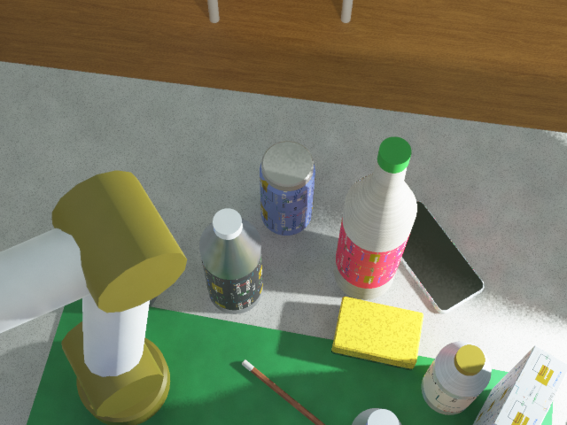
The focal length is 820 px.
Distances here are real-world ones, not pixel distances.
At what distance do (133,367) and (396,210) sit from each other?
0.31 meters

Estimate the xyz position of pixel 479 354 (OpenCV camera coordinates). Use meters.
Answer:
(0.203, 0.147, 0.845)

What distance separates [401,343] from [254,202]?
26.8 cm

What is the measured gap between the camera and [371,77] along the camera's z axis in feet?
7.47

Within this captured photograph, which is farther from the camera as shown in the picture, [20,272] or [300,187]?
[300,187]

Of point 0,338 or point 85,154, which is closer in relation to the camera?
point 0,338

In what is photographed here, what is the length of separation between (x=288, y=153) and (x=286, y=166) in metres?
0.02

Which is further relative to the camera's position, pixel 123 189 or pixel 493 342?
pixel 493 342

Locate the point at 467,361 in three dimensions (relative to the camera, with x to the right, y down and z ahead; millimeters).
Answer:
(190, 154, 842)

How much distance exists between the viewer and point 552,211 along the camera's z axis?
41.97 inches

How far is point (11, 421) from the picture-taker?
94.1cm

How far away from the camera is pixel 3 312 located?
64.0 cm

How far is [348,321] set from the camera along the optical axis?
96.2 centimetres

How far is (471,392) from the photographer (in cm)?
86.4

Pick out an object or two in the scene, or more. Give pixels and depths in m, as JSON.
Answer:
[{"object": "bottle", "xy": [232, 262], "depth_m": 0.870}, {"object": "jar", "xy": [286, 188], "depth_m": 0.929}]

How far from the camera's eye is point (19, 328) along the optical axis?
3.247 ft

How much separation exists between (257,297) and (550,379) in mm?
357

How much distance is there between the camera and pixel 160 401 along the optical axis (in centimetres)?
92.9
